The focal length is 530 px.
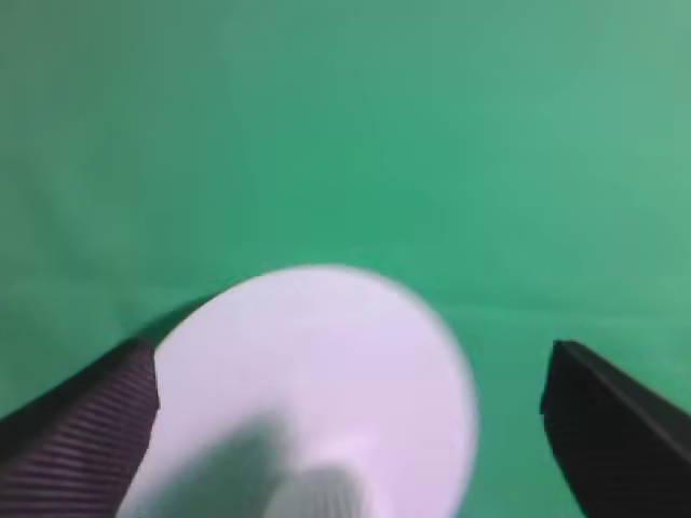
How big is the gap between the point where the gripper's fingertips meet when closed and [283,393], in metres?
0.061

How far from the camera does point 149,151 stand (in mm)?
185

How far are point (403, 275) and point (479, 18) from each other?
0.098 metres

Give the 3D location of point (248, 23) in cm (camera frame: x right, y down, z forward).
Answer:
(-3.4, -7.8, 19.0)

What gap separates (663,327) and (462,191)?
8.8 cm

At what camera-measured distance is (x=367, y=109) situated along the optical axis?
0.627 feet

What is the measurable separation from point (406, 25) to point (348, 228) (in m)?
0.077

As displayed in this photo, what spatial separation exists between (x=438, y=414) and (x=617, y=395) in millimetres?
95

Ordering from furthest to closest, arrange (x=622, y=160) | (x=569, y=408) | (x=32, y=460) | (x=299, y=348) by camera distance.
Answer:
(x=622, y=160), (x=299, y=348), (x=569, y=408), (x=32, y=460)

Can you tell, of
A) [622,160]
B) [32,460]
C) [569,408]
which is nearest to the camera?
[32,460]

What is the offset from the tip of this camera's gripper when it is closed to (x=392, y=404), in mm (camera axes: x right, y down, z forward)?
(13, 23, 59)

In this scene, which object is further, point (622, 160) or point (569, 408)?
point (622, 160)

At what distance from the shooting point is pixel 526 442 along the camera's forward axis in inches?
7.42

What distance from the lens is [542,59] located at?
19.6 centimetres

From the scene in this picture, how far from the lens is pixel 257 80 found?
0.189 meters

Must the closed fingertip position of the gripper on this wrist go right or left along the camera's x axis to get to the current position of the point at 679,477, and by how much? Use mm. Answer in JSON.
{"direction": "right", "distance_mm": 46}

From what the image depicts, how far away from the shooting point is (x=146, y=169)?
0.185 metres

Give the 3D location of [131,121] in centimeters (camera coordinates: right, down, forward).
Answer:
(-7.4, -4.2, 18.5)

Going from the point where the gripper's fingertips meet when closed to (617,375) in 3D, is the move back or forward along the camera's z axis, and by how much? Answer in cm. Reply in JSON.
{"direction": "back", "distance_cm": 1.9}

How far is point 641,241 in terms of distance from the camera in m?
0.195

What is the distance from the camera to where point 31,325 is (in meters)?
0.179

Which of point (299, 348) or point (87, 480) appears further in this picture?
point (299, 348)

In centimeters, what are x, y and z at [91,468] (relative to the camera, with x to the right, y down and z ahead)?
(-4.4, 3.9, 9.3)

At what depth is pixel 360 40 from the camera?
192 mm

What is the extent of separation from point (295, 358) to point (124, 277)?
2.55 inches

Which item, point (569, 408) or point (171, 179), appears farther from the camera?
point (171, 179)

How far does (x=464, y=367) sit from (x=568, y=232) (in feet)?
0.203
